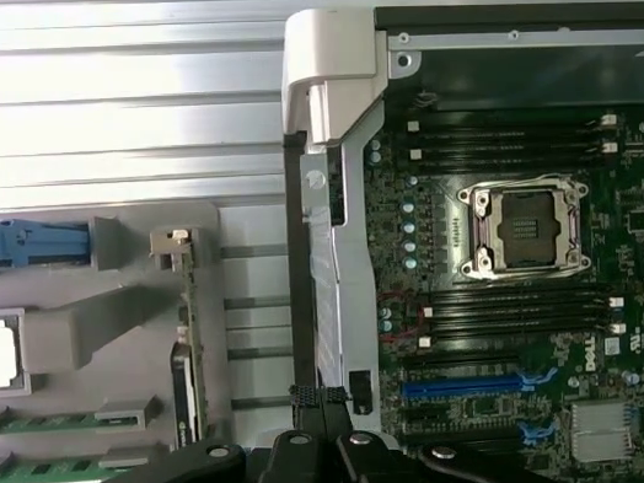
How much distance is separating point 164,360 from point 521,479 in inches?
12.48

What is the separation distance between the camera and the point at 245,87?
14.76 inches

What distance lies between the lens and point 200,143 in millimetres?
372

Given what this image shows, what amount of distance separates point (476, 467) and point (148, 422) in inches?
12.17

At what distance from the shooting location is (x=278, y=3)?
0.377m

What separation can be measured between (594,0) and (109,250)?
42.0cm

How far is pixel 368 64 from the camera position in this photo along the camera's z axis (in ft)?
0.697

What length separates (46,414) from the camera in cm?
35.3

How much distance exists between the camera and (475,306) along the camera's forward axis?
37.0cm

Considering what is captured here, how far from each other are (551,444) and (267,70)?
36.5 cm

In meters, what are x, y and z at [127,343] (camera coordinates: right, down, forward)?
(-0.148, 0.078, 0.359)

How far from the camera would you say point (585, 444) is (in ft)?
1.228

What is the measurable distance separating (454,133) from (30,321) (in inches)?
11.86

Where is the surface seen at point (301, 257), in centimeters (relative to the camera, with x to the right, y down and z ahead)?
(-1.5, 1.2, 36.1)

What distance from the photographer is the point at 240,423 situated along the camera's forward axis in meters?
0.375

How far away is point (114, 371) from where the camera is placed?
35.8 centimetres

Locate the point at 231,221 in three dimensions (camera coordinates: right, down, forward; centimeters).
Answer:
(-7.0, -1.5, 37.4)

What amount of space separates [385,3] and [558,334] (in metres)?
0.291
